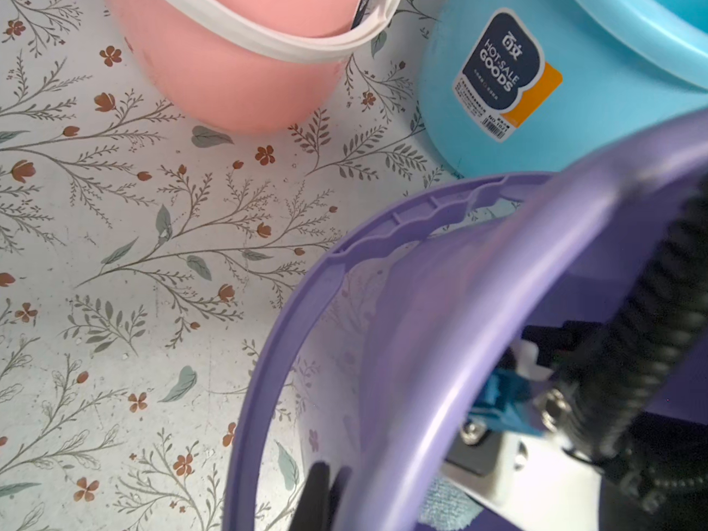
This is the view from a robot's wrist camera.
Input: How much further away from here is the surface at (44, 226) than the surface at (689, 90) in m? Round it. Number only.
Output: 0.07
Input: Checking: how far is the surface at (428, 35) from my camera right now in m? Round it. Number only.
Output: 0.36
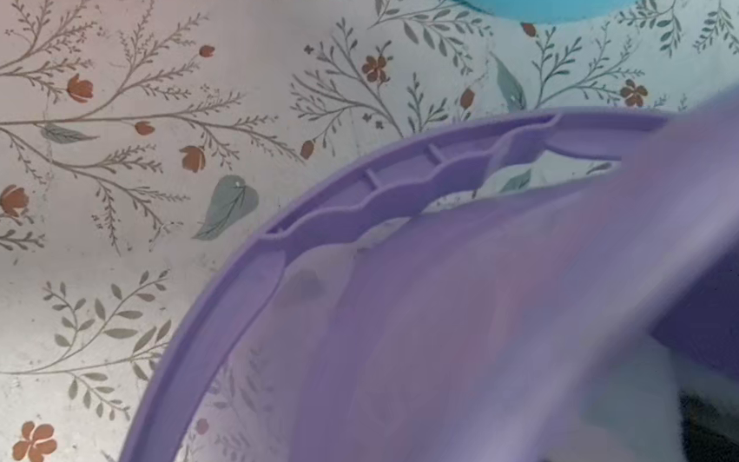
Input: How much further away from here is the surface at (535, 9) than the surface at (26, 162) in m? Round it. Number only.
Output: 0.07
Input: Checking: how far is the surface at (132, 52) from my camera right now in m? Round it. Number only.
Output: 0.25
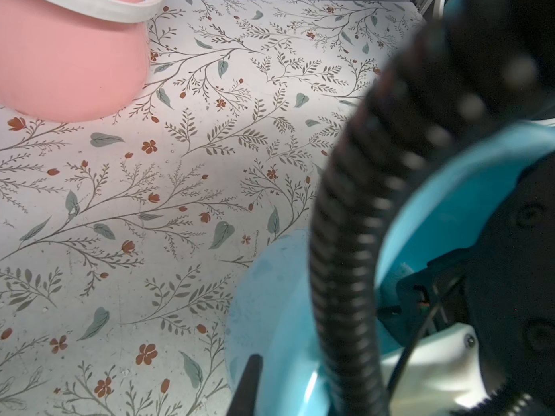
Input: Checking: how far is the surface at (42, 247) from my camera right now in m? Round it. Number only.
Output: 0.24
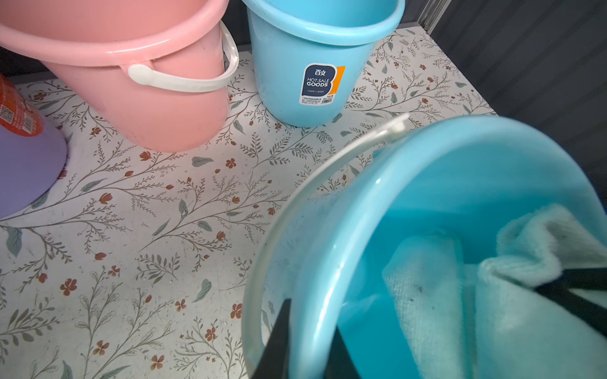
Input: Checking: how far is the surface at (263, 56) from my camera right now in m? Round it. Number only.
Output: 0.28
